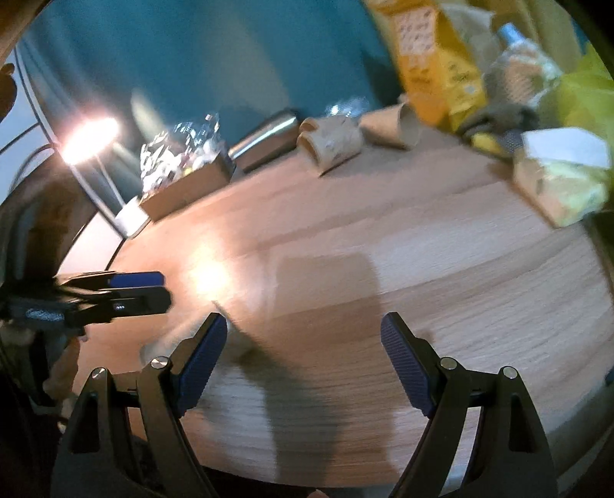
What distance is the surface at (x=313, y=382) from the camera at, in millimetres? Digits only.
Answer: 157
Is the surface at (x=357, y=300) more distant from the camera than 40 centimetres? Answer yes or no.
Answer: no
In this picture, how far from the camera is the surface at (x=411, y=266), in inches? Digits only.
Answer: 7.5
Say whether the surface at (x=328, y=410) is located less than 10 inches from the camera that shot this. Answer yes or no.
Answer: yes
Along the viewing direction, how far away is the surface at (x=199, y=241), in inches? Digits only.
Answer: 14.3
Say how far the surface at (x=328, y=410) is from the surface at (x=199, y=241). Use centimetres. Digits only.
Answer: 32.0
